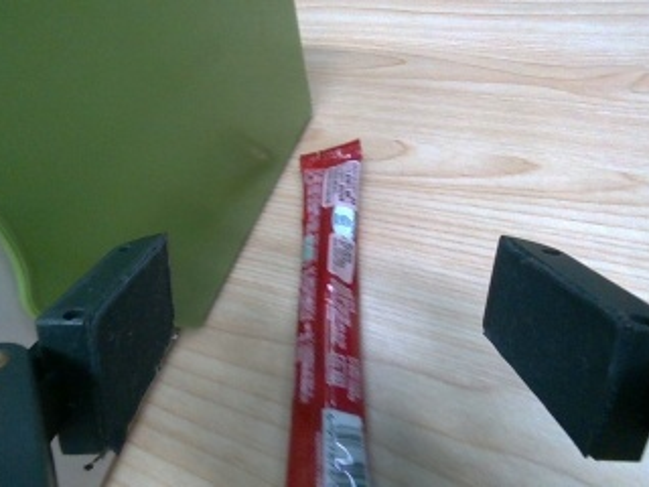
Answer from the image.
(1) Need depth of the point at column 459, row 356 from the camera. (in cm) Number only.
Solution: 14
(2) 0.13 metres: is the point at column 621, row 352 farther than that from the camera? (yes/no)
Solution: no
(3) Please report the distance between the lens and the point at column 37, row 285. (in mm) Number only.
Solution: 87
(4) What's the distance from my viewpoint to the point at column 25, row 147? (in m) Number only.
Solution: 0.08
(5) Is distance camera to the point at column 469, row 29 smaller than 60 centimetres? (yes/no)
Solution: yes
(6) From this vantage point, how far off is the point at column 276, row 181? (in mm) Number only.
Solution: 191
